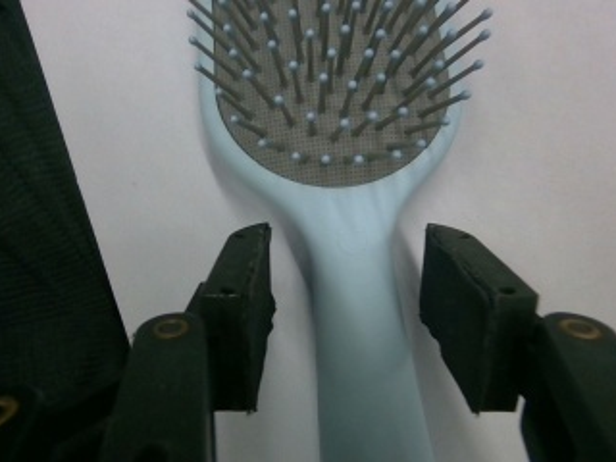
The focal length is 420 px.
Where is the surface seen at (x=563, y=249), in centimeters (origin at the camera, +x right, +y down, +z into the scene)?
(7.3, 0.5, 11.9)

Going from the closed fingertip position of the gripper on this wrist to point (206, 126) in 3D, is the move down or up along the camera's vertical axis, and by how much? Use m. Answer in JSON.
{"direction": "up", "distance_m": 0.037}

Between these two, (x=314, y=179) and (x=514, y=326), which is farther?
(x=314, y=179)

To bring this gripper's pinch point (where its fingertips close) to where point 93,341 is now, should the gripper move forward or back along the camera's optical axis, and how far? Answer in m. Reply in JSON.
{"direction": "forward", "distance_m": 0.104}

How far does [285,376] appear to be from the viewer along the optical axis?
0.375 feet

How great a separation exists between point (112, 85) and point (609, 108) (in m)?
0.154

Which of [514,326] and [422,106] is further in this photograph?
[422,106]

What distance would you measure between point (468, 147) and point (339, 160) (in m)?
0.042

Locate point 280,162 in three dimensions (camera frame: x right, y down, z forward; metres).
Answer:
(-0.008, -0.019, 0.114)

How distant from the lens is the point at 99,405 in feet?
0.208

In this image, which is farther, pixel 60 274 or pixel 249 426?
pixel 60 274

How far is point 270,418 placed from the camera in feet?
0.369

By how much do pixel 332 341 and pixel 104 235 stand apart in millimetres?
74

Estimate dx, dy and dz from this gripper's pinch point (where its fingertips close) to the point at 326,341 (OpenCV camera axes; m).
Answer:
(-0.005, 0.021, -0.008)

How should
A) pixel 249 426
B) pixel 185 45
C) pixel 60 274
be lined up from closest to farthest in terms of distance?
pixel 249 426, pixel 185 45, pixel 60 274

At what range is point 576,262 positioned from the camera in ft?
0.387

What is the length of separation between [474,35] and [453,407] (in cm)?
11.3

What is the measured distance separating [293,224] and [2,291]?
17.2cm

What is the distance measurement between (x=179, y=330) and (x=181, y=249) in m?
0.057

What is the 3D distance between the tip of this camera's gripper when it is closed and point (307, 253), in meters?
0.012

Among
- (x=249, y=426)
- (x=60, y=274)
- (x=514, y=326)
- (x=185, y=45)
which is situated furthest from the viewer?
(x=60, y=274)

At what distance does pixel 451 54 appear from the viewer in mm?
127

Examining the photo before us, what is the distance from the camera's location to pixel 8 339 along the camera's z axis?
7.82 inches

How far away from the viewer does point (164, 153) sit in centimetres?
12.6

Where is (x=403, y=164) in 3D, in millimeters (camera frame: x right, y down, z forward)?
(26, -18, 113)

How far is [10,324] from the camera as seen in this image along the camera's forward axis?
0.201 m

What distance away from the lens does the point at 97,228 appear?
12.3 centimetres
